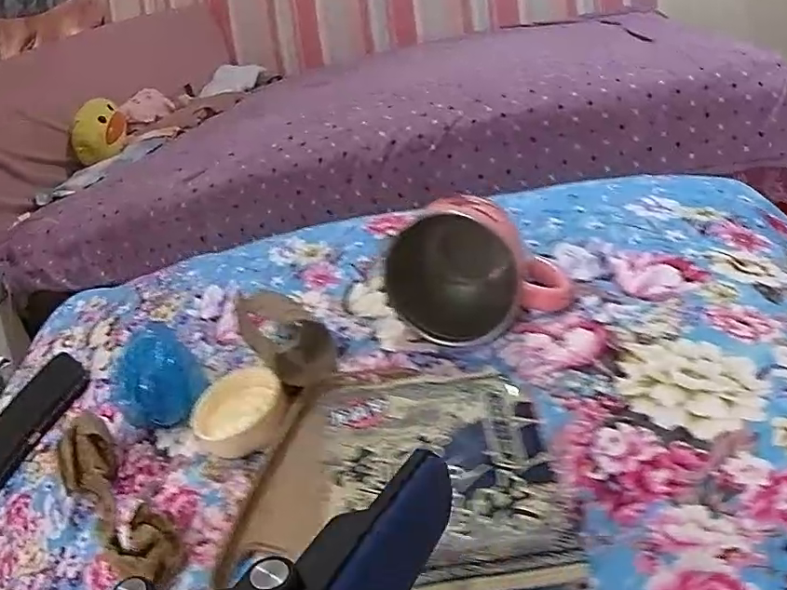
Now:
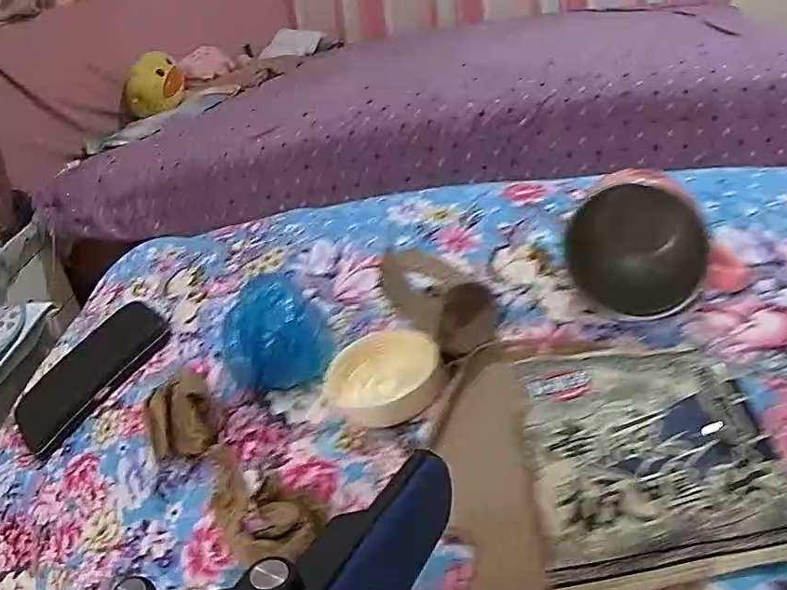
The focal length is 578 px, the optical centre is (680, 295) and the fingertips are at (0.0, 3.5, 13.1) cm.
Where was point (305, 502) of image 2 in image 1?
[163, 524]
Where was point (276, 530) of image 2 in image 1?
[137, 549]
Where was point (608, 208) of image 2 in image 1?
[420, 240]
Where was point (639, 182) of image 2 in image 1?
[439, 213]
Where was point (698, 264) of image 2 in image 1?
[508, 287]
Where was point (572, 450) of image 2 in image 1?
[357, 476]
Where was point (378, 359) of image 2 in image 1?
[240, 395]
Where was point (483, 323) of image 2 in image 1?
[328, 356]
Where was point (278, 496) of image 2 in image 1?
[146, 520]
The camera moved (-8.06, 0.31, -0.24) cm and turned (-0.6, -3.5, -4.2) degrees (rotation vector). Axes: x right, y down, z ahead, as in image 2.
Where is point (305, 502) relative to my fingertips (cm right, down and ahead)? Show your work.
In image 1: (163, 524)
Lens distortion: too large to triangulate
Depth ≈ 17.9 cm
Right of the camera ≈ -14.6 cm
Down from the camera ≈ 8.1 cm
Offset = (right, down, depth) - fingertips = (-14.6, 8.1, 17.9) - (0.0, 3.5, 13.1) = (-14.6, 4.6, 4.8) cm
Would closing now pinch that exact spot? no
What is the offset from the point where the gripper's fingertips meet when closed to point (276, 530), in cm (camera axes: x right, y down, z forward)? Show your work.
In image 1: (137, 549)
Lens distortion: too large to triangulate
Depth ≈ 15.5 cm
Right of the camera ≈ -14.4 cm
Down from the camera ≈ 8.4 cm
Offset = (right, down, depth) - fingertips = (-14.4, 8.4, 15.5) - (0.0, 3.5, 13.1) = (-14.4, 4.9, 2.4) cm
Would closing now pinch that exact spot? no
